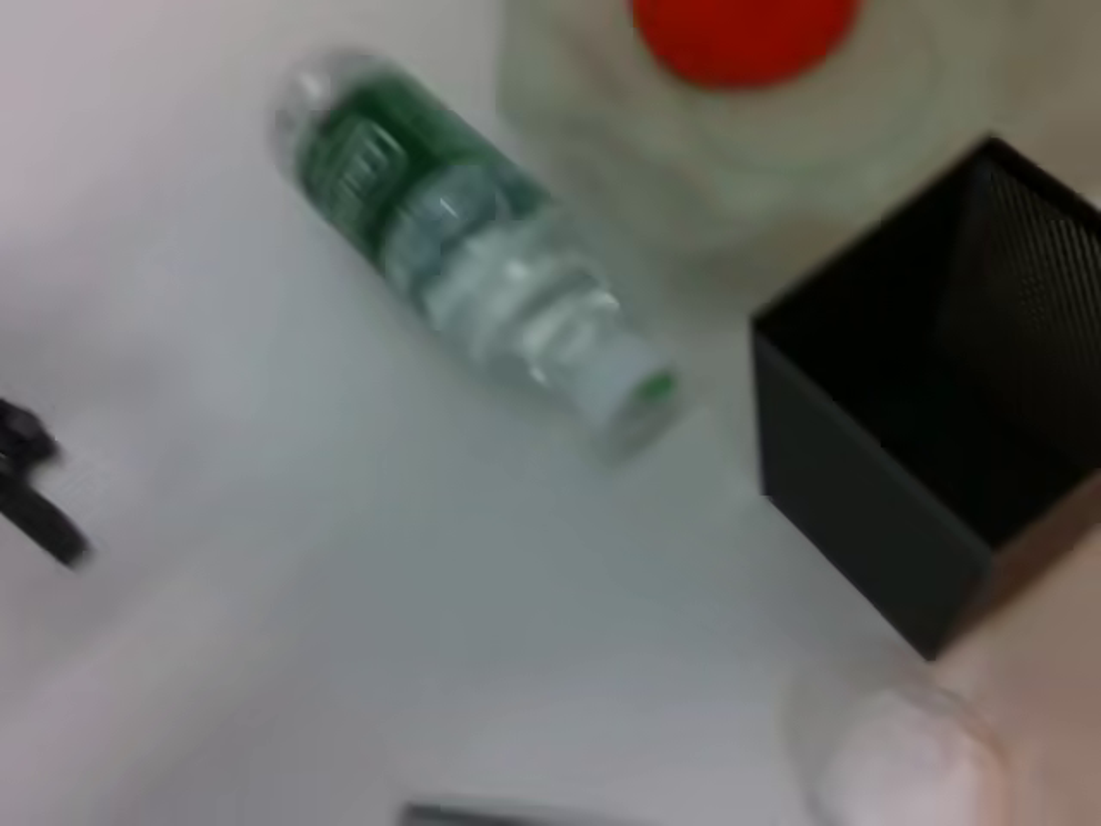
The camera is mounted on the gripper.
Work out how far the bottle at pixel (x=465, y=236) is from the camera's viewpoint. About 32.7cm.
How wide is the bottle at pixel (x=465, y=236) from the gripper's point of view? I'd say 5.8cm.
